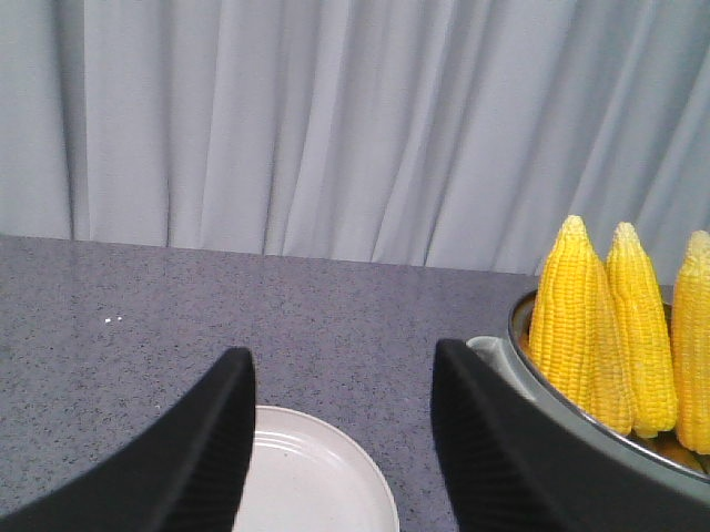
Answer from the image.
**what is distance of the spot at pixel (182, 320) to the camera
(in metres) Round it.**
0.61 metres.

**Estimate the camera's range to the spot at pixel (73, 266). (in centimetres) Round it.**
67 centimetres.

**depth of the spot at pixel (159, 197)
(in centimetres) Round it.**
72 centimetres.

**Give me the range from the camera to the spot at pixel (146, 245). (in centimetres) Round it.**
75 centimetres.

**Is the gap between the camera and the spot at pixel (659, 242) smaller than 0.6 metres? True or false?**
False.

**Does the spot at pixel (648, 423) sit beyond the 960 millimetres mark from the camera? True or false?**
False.

